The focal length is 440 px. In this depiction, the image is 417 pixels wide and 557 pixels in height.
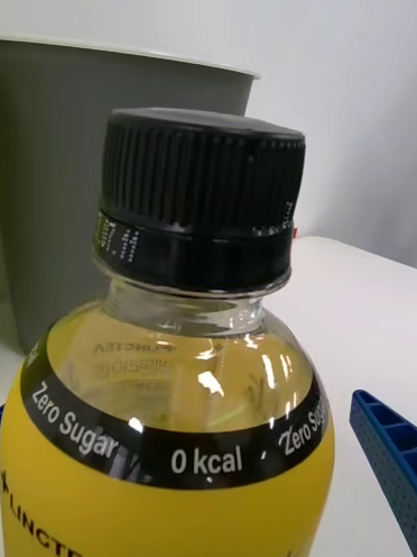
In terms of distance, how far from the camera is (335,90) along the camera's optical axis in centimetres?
64.5

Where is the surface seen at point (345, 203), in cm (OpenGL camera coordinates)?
(23.8, 12.9, -77.3)

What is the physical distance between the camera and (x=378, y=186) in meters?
0.81

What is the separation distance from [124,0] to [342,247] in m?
0.51

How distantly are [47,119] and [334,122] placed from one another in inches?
20.70

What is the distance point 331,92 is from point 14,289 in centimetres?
52.5

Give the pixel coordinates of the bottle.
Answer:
(165, 460)

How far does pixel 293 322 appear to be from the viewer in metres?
0.47

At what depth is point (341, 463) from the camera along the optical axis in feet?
0.96

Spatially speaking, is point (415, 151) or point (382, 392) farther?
point (415, 151)

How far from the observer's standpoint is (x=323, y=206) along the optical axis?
2.414ft

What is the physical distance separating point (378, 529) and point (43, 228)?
0.27 metres

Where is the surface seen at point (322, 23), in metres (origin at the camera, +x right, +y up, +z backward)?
(0.148, 0.333, -0.578)

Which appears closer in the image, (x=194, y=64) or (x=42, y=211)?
(x=194, y=64)

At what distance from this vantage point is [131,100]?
24.0 cm

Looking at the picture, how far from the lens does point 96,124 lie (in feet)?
0.81

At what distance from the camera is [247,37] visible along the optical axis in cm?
51.7

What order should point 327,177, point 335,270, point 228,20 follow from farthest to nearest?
point 327,177 > point 335,270 > point 228,20
